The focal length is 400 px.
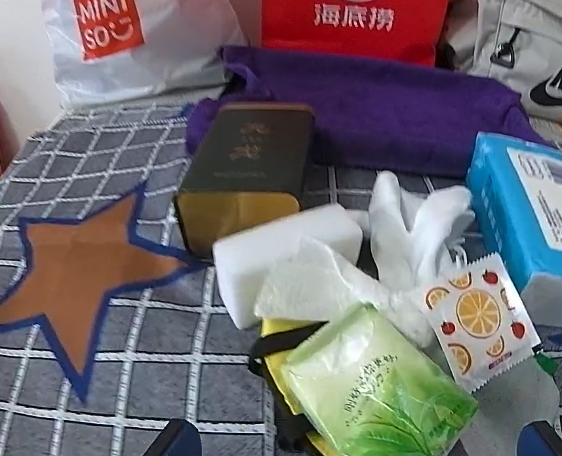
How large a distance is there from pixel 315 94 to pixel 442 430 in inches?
16.01

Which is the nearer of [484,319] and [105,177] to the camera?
[484,319]

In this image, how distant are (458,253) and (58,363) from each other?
0.854ft

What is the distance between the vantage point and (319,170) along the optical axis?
0.35 m

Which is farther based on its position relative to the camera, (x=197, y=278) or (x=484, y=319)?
(x=197, y=278)

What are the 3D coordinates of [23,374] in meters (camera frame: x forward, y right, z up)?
(0.215, -0.176, -0.082)

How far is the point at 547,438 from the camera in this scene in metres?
0.07

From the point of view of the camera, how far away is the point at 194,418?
195 mm

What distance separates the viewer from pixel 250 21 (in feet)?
1.68

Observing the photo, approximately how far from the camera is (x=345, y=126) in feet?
1.32

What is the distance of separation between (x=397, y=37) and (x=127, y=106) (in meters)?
0.34

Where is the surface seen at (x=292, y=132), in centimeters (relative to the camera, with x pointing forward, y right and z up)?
(28.5, 0.7, 6.9)

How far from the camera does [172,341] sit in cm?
22.9

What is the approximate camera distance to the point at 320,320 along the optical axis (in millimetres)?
195

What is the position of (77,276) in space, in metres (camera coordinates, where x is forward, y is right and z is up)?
(0.272, -0.153, -0.028)

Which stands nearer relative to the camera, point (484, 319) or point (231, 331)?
point (484, 319)

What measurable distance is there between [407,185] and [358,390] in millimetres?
226

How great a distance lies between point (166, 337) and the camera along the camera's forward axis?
23.1cm

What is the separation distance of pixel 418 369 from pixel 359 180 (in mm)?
215

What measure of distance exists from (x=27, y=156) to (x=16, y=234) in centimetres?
14.0

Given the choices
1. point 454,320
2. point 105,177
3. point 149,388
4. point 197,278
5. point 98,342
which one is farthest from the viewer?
point 105,177

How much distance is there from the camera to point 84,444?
0.18m

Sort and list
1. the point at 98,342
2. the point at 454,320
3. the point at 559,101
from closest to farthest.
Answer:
the point at 454,320, the point at 98,342, the point at 559,101
